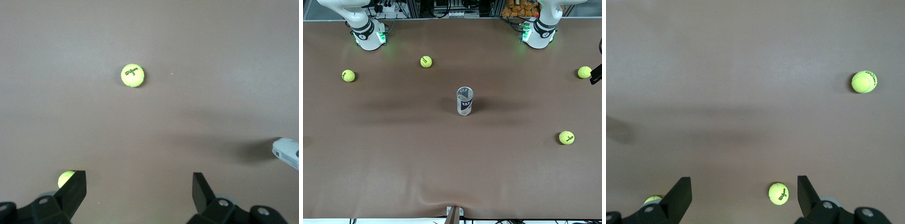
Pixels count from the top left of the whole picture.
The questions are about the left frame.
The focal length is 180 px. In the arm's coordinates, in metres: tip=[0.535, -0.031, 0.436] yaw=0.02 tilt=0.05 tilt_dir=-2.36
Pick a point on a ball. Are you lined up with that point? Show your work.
Ball: pixel (132, 75)
Going straight down, the gripper lands at: (152, 116)
Gap right in the picture ≈ -0.053 m
Gap up in the picture ≈ 0.130 m
Picture right, in the arm's axes = (cos(yaw), sin(yaw)) = (cos(0.02), sin(0.02)) = (1.000, 0.020)
Picture up, in the arm's axes = (-sin(yaw), cos(yaw)) = (-0.020, 1.000)
Move = gap right × picture right + gap up × picture up = -0.053 × (1.000, 0.020) + 0.130 × (-0.020, 1.000) = (-0.056, 0.129) m
Target = tip + move = (0.535, -0.031) + (-0.056, 0.129) = (0.479, 0.098) m
Length of the move = √((-0.056)² + 0.129²) = 0.141 m
Lined up (within 0.02 m)? 0.141 ≥ 0.02, so no
